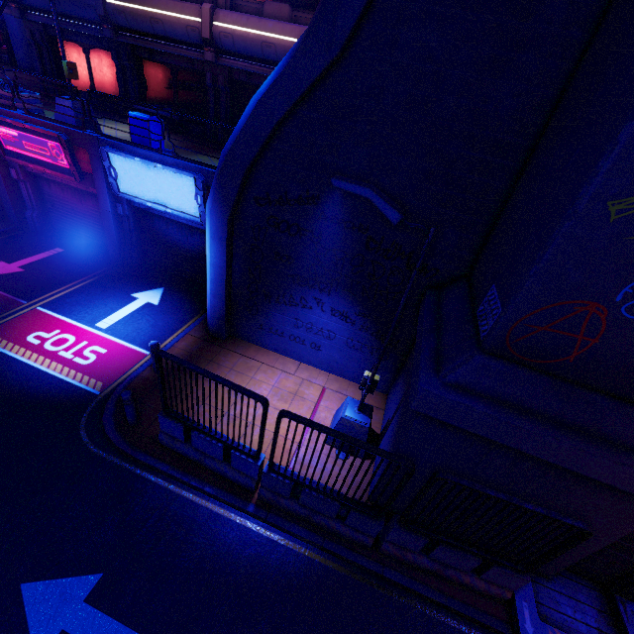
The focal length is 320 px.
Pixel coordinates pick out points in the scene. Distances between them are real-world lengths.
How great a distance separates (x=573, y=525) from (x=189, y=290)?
41.8 ft

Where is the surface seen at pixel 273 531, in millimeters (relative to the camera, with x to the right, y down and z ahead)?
(-890, 4429, 6547)

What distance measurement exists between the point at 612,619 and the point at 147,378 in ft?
38.1

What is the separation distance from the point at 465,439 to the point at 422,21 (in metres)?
7.15

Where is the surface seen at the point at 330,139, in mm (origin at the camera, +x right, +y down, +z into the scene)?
(286, -3802, 6777)

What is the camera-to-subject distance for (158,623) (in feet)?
17.0

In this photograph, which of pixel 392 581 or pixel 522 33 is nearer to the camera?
pixel 522 33

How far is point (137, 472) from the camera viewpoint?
6.97 m

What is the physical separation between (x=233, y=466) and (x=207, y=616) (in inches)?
92.7

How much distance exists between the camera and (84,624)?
502 centimetres

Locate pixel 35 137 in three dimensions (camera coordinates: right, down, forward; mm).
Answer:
(-9669, -6168, 10875)

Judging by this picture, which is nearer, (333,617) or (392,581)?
(333,617)

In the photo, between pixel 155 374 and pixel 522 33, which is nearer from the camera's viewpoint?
pixel 522 33

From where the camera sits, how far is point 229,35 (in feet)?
40.1

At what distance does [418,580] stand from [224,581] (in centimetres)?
370

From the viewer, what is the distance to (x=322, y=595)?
19.2 feet

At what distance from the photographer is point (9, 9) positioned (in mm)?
14852

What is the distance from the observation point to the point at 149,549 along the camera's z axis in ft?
19.5

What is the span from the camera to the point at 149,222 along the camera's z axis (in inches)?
497

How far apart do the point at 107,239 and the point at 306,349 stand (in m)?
9.33

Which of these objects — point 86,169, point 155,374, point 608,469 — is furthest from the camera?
point 86,169

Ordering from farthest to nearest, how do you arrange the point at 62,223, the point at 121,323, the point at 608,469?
the point at 62,223 > the point at 121,323 > the point at 608,469

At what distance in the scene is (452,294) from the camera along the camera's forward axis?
273 inches
